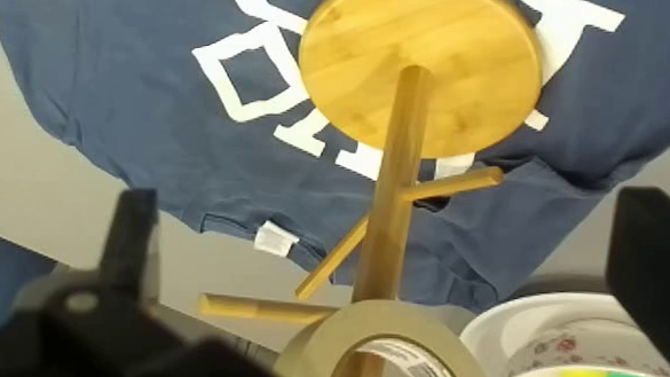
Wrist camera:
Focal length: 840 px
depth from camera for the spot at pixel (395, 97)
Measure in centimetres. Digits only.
60.9
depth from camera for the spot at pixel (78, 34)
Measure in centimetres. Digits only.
63.7
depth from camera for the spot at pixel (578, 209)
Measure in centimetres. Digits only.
64.4
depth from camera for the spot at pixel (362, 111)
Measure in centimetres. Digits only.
62.6
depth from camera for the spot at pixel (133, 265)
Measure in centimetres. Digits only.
12.6
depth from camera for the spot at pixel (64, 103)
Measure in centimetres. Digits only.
70.0
